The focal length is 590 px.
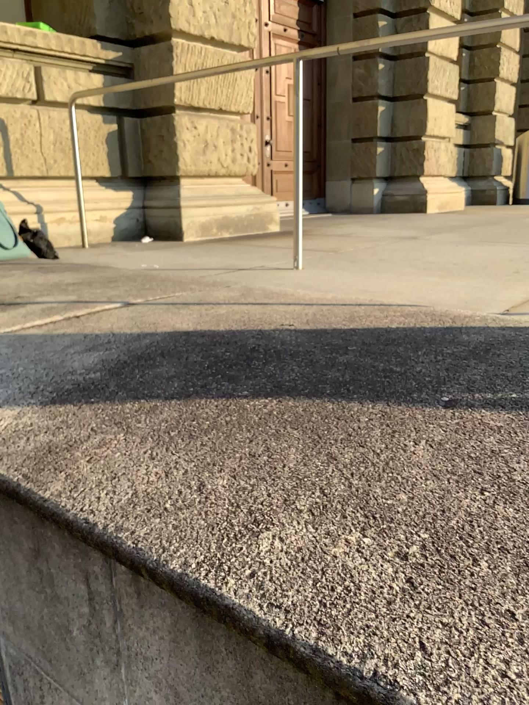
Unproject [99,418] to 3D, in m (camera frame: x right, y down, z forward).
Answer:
(-0.28, 0.13, 1.01)

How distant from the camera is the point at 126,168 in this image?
469cm

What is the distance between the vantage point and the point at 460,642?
51 centimetres

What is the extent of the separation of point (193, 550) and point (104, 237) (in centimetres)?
410

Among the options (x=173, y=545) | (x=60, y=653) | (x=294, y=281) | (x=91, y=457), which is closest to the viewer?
(x=173, y=545)

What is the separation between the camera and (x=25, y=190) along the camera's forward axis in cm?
399

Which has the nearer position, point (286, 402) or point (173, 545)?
point (173, 545)

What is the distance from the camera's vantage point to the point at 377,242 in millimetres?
3691

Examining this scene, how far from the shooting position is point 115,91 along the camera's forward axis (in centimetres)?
451

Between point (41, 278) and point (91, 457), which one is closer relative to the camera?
point (91, 457)

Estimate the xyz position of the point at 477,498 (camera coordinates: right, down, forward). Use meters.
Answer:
(0.26, 0.19, 0.72)

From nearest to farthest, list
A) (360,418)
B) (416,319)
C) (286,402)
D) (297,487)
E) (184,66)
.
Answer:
(297,487) < (360,418) < (286,402) < (416,319) < (184,66)

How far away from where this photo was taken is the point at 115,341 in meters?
1.47

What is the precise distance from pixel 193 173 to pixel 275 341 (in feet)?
11.8

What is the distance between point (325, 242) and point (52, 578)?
2945 mm

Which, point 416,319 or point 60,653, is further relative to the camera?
point 416,319

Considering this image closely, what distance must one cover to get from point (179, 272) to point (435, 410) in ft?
6.18

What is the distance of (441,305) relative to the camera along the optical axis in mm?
2014

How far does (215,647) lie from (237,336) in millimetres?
813

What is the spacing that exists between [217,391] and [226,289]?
46.5 inches

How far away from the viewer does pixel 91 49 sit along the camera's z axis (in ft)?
14.0

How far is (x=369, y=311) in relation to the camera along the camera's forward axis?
1.84m

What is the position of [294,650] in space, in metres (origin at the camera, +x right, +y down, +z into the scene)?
(0.03, 0.29, 0.55)
